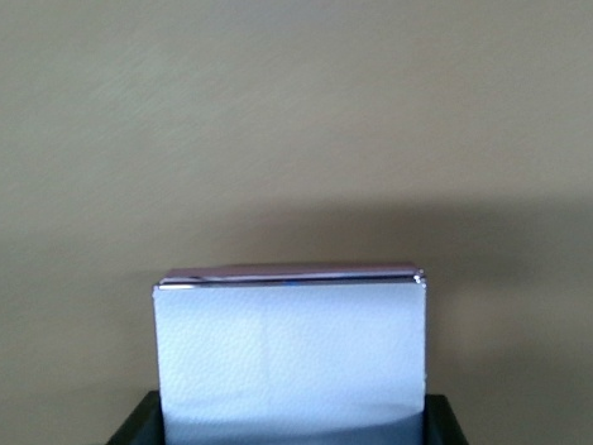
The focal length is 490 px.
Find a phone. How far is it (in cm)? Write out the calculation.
Location: (293, 374)
Opposite edges: (162, 400), (422, 400)
Span in the image = 422 - 162 = 260 px
Physical span ~ 7.2 cm
Depth = focal length * physical span / span in the image = 490 * 7.2 / 260 = 13.6 cm
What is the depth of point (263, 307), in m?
0.131
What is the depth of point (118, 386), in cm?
17.1
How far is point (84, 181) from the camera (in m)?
0.164
